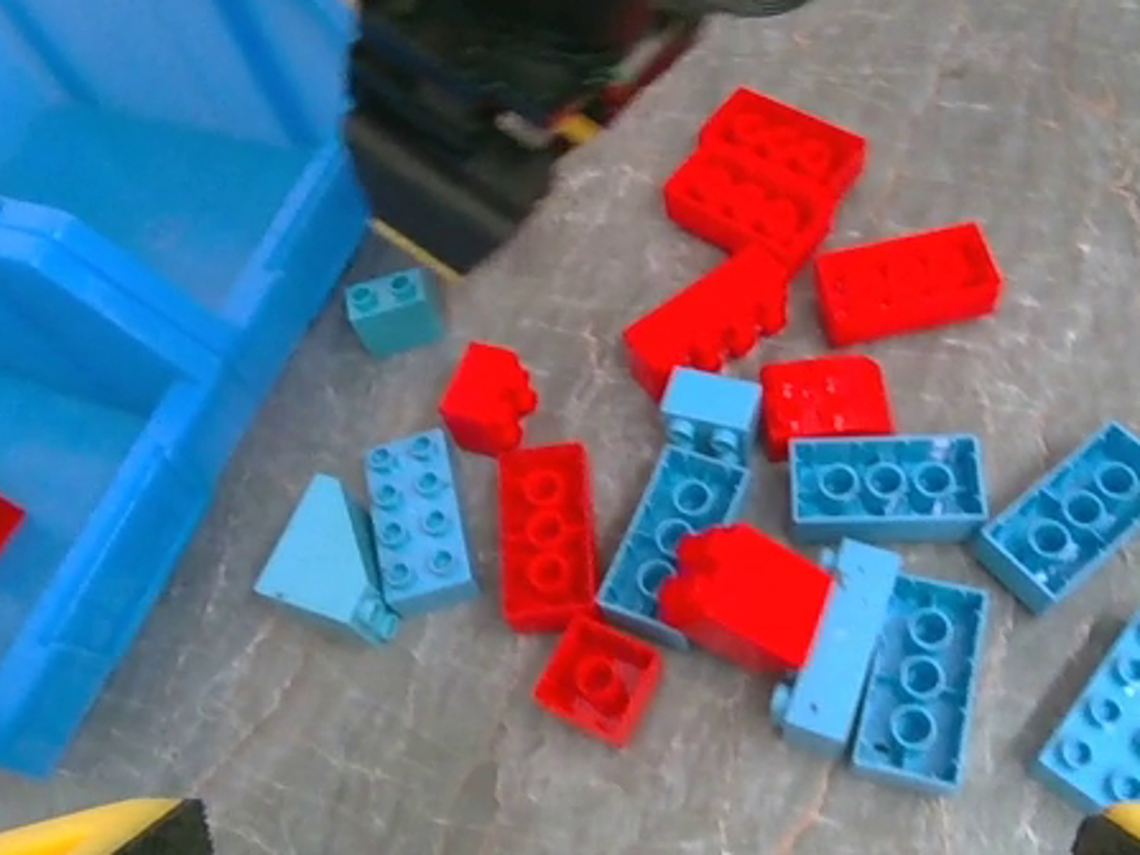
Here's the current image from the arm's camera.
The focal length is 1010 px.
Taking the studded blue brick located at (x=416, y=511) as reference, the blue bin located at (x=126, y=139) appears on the left side in the photo.
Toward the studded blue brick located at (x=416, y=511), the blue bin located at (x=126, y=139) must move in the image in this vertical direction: down.
